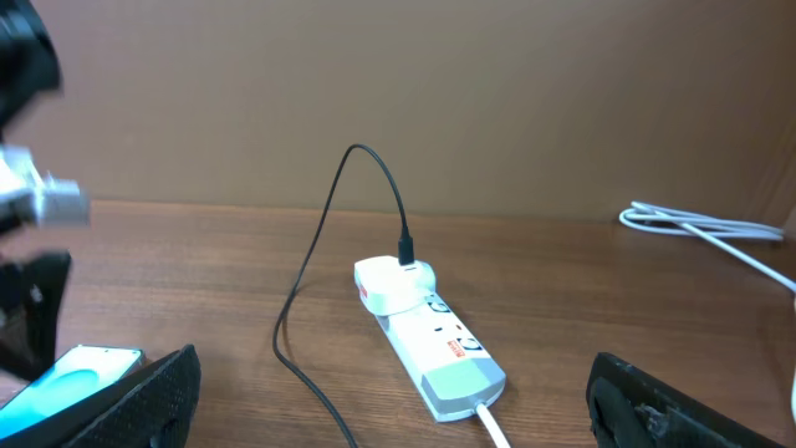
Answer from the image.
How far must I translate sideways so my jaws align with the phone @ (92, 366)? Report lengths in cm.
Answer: left 24.6
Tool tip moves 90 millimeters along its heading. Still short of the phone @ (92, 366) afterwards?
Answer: Yes.
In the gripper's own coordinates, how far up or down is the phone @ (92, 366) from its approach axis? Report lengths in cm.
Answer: down 17.0
